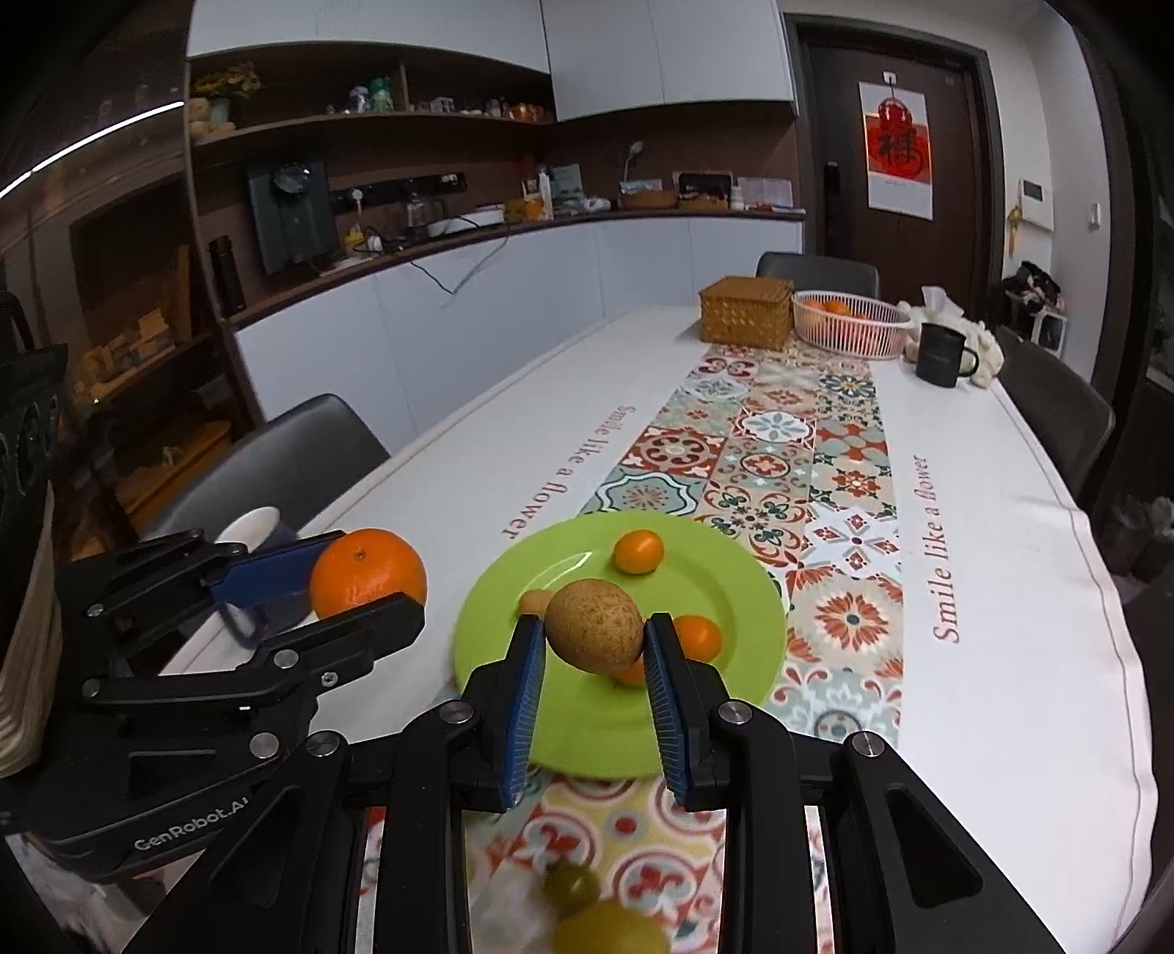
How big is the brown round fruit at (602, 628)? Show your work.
Actual size: about 2.5 cm
Endpoints: (545, 628), (643, 628)
Size in pixels = 643 - 545 = 98 px
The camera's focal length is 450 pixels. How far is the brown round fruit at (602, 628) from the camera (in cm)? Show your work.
Distance from the camera = focal length * actual size / size in pixels = 450 * 2.5 / 98 = 11.5 cm
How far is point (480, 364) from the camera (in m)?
1.32
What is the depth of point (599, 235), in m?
1.73
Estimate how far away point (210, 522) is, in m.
0.39
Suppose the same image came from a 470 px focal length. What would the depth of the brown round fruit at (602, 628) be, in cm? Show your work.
Distance from the camera = focal length * actual size / size in pixels = 470 * 2.5 / 98 = 12.0 cm
